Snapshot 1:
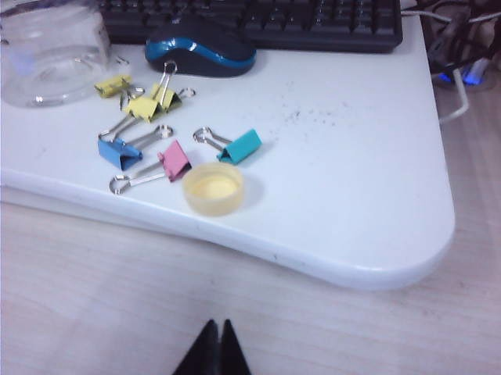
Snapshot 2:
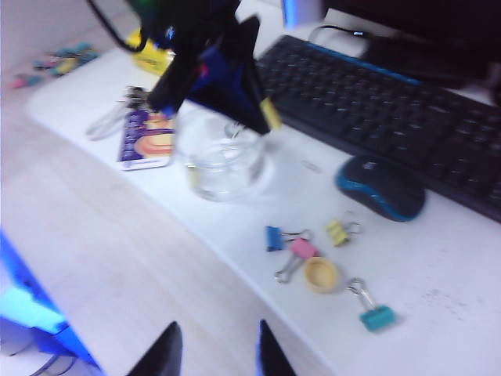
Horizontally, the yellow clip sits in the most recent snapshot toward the right.
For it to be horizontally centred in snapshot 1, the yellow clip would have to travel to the right.
